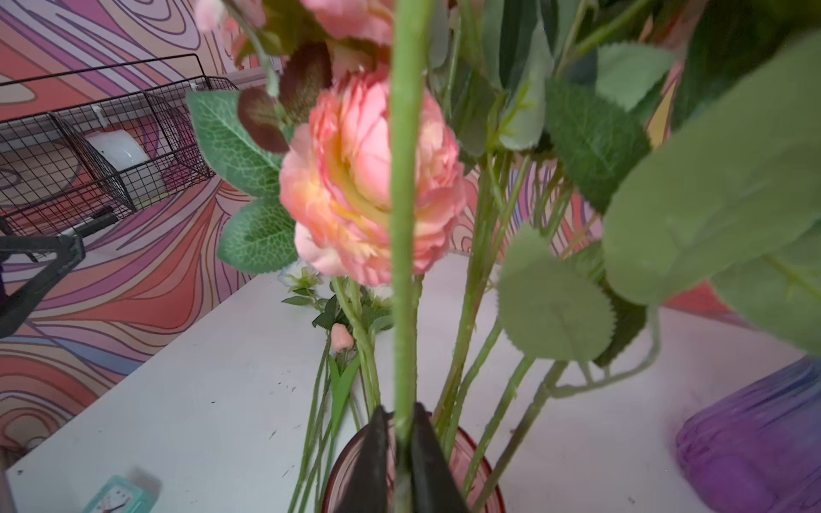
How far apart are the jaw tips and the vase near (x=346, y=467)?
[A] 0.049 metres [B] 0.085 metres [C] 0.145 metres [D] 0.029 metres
[D] 0.029 metres

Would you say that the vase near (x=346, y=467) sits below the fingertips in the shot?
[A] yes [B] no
[A] yes

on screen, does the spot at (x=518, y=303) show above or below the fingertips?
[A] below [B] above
[B] above

